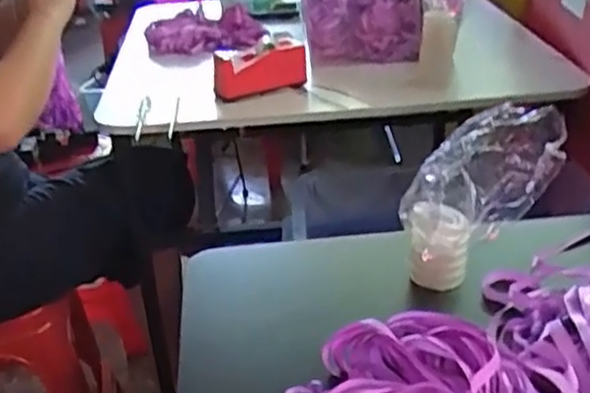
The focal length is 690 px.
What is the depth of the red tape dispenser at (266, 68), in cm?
116.5
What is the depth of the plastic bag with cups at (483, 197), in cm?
56.5
